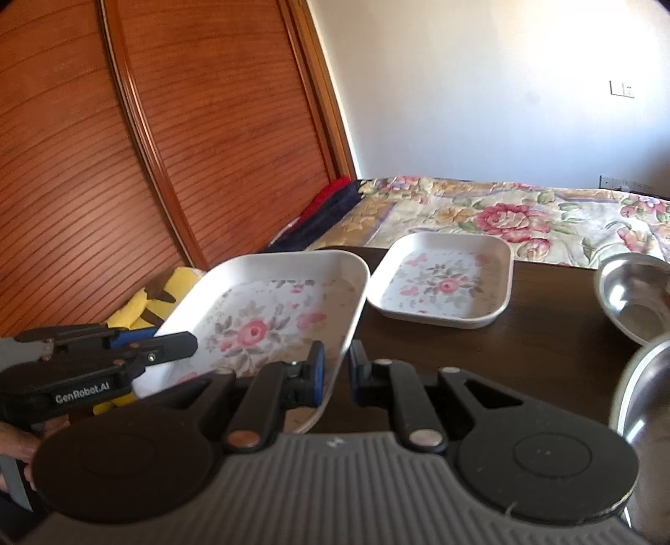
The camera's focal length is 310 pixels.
Depth check: which is nearer the camera, the point at x=212, y=347 or the point at x=162, y=196?

The point at x=212, y=347.

Tell me if the point at x=474, y=110 is nearer to the camera than 700 mm.

No.

Please tell me the depth of the point at x=331, y=193 as seen from the camera.

1206 mm.

camera to the point at x=505, y=75 distance pls

1345 mm.

The point at x=331, y=193 and the point at x=505, y=75: distance?

1322 mm.

Based on this photo, what's the distance between the point at x=246, y=325 and the point at x=279, y=130?

989 mm.

